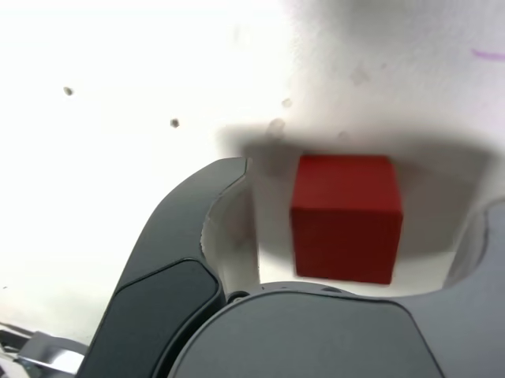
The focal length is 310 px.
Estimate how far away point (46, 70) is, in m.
0.149
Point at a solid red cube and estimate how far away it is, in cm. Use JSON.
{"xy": [346, 204], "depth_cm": 10.8}
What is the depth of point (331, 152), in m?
0.139
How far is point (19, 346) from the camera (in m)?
0.367
